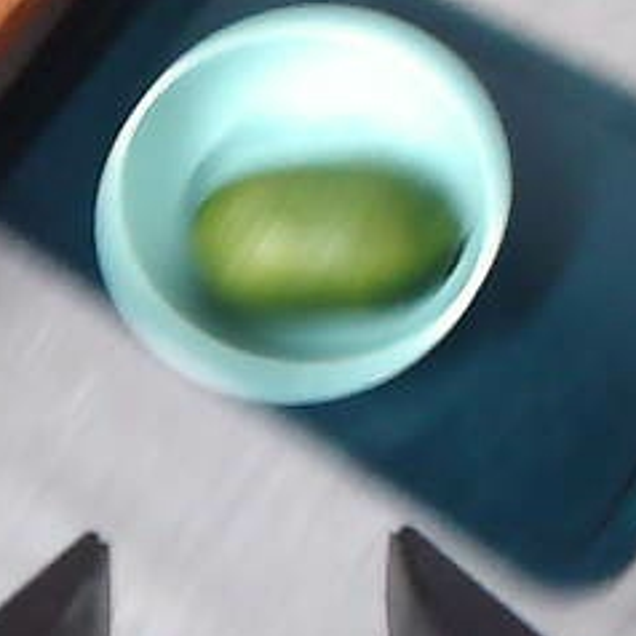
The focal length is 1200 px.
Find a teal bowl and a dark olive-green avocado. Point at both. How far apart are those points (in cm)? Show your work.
Teal bowl: pixel (308, 84), depth ≈ 38.5 cm
Dark olive-green avocado: pixel (303, 239), depth ≈ 35.8 cm
Gap in the image plane ≈ 5.1 cm
Depth gap = 38.5 - 35.8 = 2.7 cm
Total distance = √(gap in the image plane² + depth gap²) = √(5.1² + 2.7²) = 5.8 cm
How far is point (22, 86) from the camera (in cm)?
44.6
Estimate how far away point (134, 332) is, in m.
0.42
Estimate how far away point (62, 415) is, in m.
0.41
